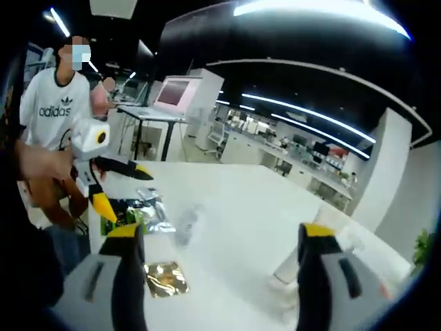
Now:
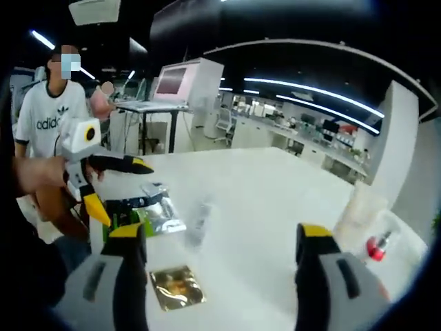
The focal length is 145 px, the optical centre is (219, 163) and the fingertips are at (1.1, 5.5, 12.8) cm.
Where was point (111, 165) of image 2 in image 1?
[115, 168]
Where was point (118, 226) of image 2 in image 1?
[116, 225]
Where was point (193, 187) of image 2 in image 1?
[184, 195]
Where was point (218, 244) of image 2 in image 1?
[203, 247]
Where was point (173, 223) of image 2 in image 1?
[164, 225]
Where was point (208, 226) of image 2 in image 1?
[195, 231]
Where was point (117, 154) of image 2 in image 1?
[121, 159]
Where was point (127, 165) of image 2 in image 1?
[130, 170]
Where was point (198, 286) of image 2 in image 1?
[184, 279]
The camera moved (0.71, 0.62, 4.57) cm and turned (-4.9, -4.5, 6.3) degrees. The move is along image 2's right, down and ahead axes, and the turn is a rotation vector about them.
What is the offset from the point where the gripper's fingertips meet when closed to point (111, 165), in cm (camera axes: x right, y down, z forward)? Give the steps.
Same point in image 1: (115, 168)
Lens distortion: too large to triangulate
Depth ≈ 22.0 cm
Right of the camera ≈ -20.5 cm
Down from the camera ≈ 0.4 cm
From the fingertips = (right, down, depth) - fingertips = (-20.5, 0.4, 22.0) - (1.1, 5.5, 12.8) = (-21.6, -5.1, 9.2) cm
If I closed now, would that point be between the fingertips? no
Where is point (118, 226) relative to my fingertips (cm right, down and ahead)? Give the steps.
Same point in image 1: (116, 225)
Lens distortion: too large to triangulate
Depth ≈ 19.3 cm
Right of the camera ≈ -18.1 cm
Down from the camera ≈ 11.2 cm
From the fingertips = (right, down, depth) - fingertips = (-18.1, 11.2, 19.3) - (1.1, 5.5, 12.8) = (-19.2, 5.7, 6.5) cm
If I closed now, would that point be between the fingertips? no
